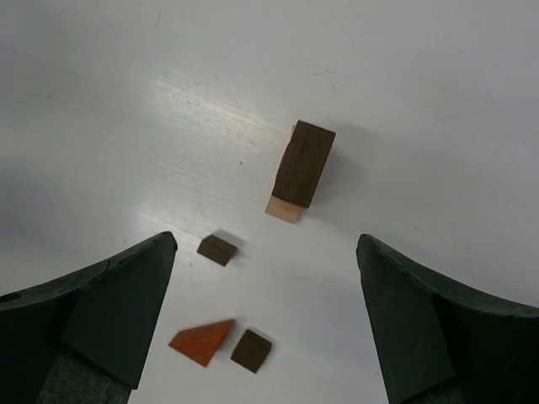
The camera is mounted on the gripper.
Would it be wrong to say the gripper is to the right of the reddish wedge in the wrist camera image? No.
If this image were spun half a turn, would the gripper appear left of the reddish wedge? Yes.
